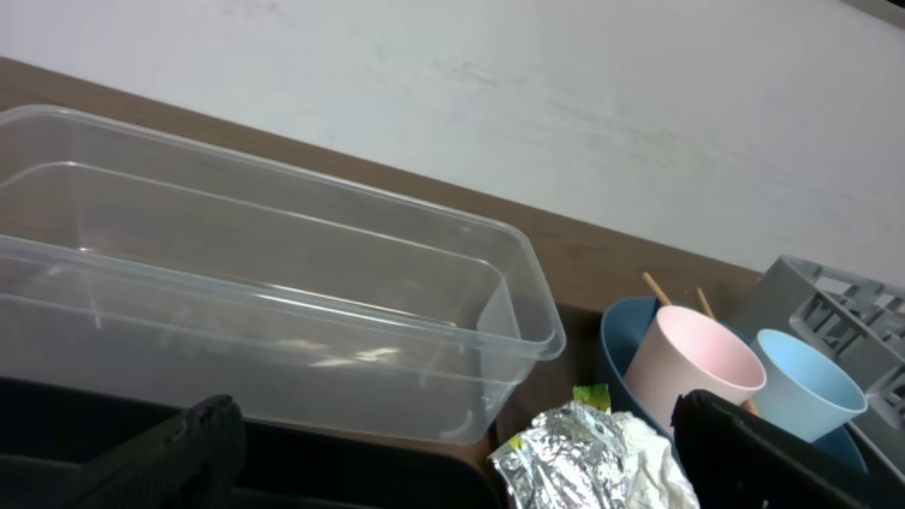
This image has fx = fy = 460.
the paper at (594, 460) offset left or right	right: 8.0 cm
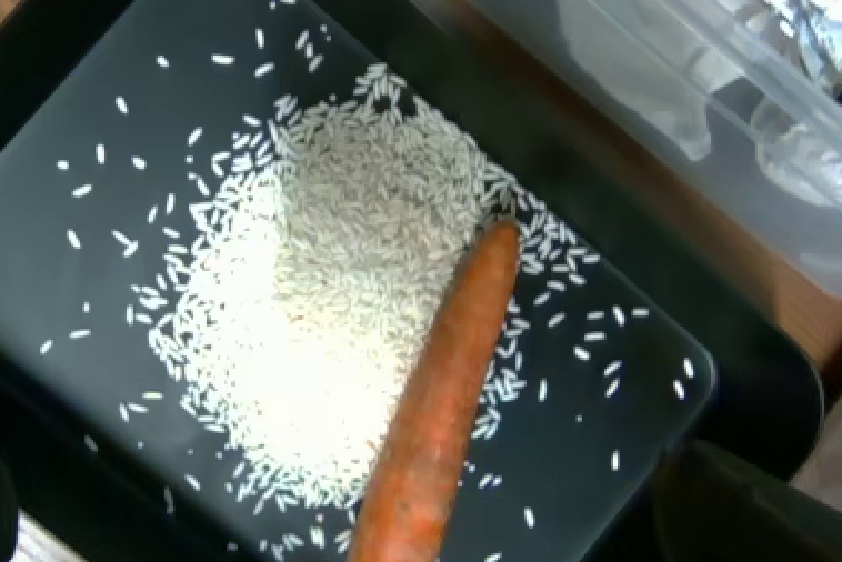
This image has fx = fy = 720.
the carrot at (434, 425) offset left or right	right: 3.4 cm
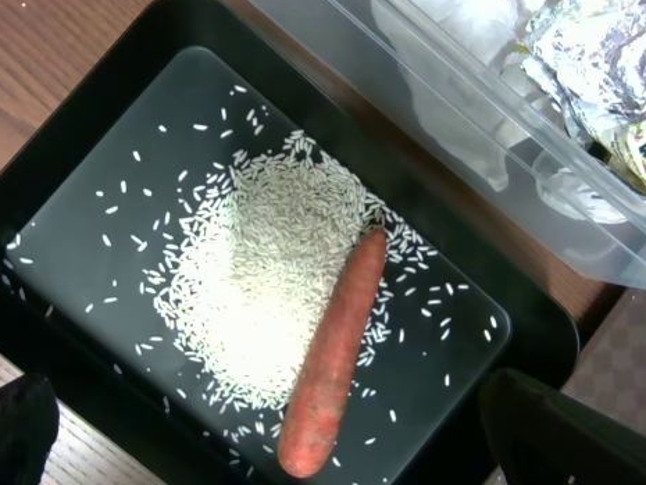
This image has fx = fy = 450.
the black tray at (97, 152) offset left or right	left: 8.9 cm
